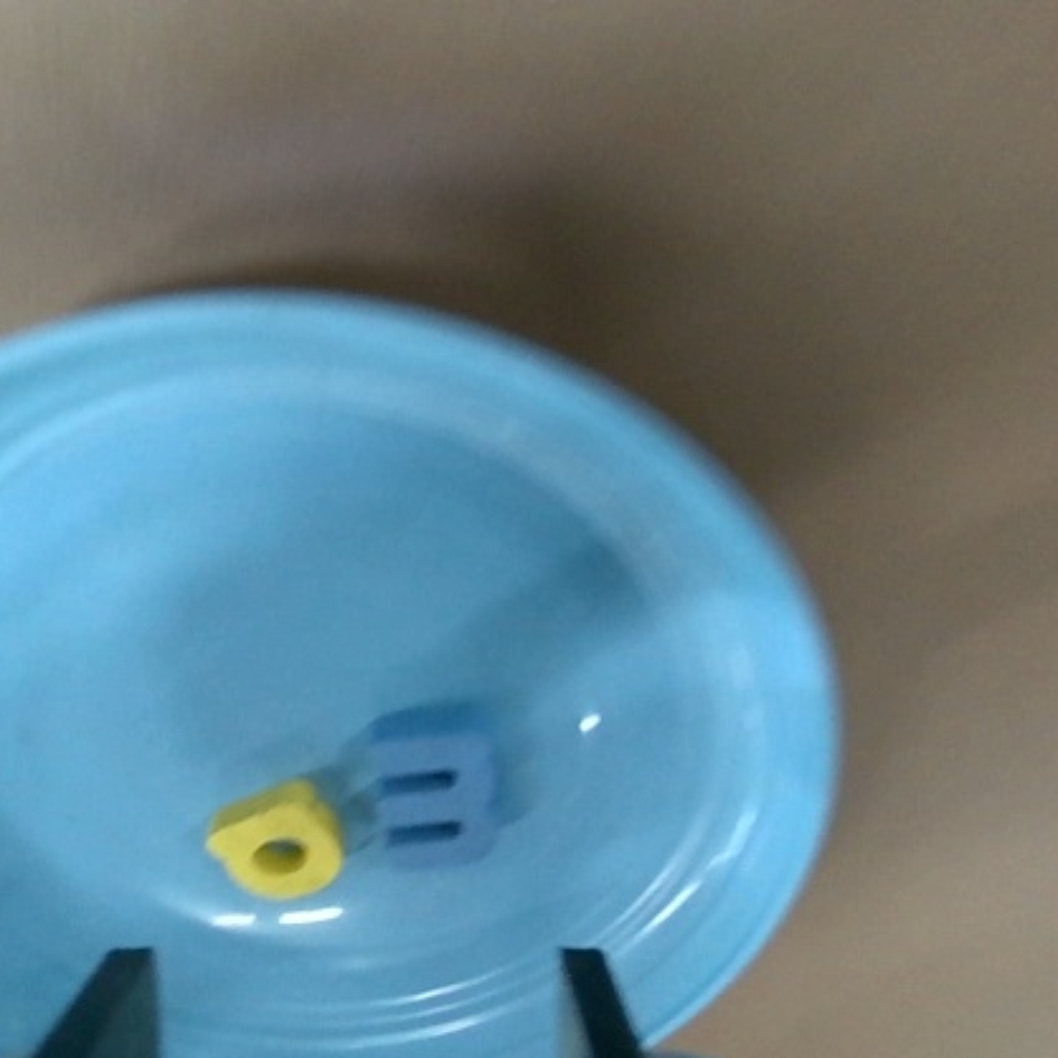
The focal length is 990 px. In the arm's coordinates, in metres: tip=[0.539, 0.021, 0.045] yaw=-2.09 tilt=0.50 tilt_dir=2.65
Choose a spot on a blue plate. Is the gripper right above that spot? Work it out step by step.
Blue plate: pixel (107, 584)
Spot straight below the gripper: (363, 800)
Offset right in the image: about -0.043 m
Offset up in the image: about 0.051 m
Image right, in the arm's axes = (cos(yaw), sin(yaw)) = (cos(-2.09), sin(-2.09)) = (-0.496, -0.868)
Image up, in the arm's axes = (-sin(yaw), cos(yaw)) = (0.868, -0.496)
Move = offset right * image right + offset up * image up = -0.043 * (-0.496, -0.868) + 0.051 * (0.868, -0.496) = (0.066, 0.012) m
Target = tip + move = (0.539, 0.021) + (0.066, 0.012) = (0.605, 0.033) m
Length of the move = sqrt(0.066^2 + 0.012^2) = 0.067 m
Lined up (within 0.02 m)? 0.067 >= 0.02, so no
